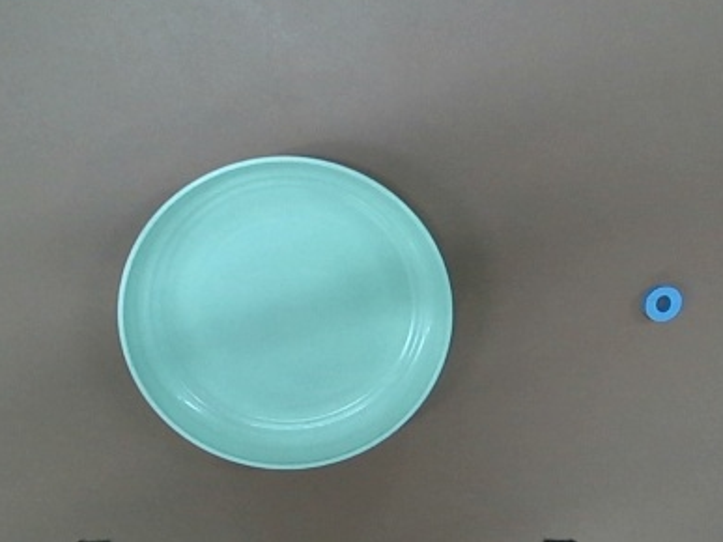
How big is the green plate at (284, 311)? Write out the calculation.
Actual size: about 19.7 cm
Opposite edges: (118, 313), (451, 313)
Apparent size = 451 - 118 = 333 px
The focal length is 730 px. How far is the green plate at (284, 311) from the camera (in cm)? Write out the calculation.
Distance from the camera = focal length * actual size / apparent size = 730 * 19.7 / 333 = 43.2 cm
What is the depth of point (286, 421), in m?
0.467
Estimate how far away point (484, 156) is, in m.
0.439
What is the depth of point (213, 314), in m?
0.446
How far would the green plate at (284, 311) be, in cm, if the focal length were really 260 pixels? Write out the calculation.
Distance from the camera = focal length * actual size / apparent size = 260 * 19.7 / 333 = 15.4 cm
